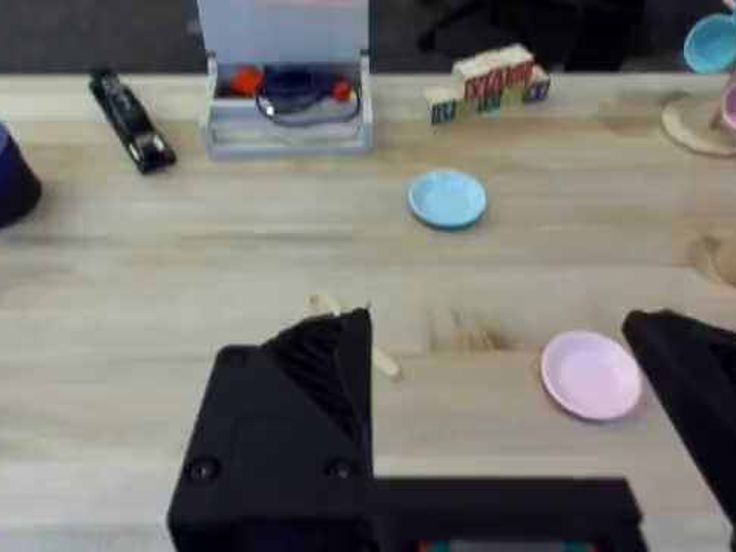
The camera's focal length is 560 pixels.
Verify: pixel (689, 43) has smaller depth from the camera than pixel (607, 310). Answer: No.
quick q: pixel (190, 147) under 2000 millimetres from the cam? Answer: Yes.
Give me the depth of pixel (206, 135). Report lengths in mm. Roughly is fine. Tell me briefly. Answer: Maybe 596 millimetres.
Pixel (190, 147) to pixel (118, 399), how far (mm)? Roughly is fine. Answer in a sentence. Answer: My estimate is 301 millimetres.
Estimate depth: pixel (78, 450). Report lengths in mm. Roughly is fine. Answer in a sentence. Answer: Its depth is about 422 millimetres.
